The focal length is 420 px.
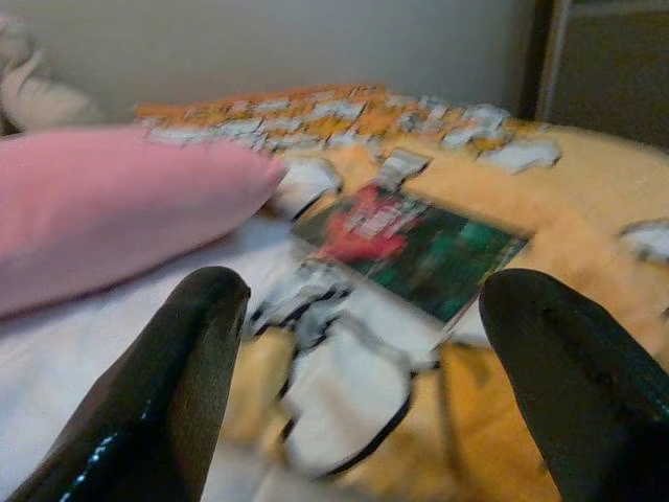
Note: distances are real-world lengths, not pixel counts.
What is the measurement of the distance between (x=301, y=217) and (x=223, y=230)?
0.12 meters

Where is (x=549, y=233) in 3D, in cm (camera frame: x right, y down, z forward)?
(19.4, -1.4, 39.0)

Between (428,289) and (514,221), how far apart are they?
12.5 centimetres

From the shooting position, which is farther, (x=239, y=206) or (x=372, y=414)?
(x=239, y=206)

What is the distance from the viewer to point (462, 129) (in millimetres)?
852

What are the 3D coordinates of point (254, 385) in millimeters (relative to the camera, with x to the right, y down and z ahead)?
(-55, 92, 290)

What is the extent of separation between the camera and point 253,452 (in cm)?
29.0

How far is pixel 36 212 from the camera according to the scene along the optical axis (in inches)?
14.44

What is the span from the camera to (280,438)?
280 mm

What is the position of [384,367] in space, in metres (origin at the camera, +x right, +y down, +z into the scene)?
(0.034, 0.085, 0.308)

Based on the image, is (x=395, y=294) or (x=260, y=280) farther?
(x=260, y=280)

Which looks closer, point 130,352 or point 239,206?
point 130,352

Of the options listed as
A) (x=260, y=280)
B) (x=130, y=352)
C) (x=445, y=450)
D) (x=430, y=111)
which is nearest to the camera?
(x=130, y=352)

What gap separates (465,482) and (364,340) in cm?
11.3

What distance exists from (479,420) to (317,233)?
0.25 metres

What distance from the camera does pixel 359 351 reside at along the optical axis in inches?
12.56

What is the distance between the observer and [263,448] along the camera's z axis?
28.7 centimetres

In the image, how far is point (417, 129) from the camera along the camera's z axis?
0.89m

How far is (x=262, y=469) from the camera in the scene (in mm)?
286

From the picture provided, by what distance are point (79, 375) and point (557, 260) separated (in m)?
0.40

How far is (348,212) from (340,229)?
0.112ft

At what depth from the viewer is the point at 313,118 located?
104.8 centimetres

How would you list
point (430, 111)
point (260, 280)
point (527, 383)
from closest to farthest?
1. point (527, 383)
2. point (260, 280)
3. point (430, 111)
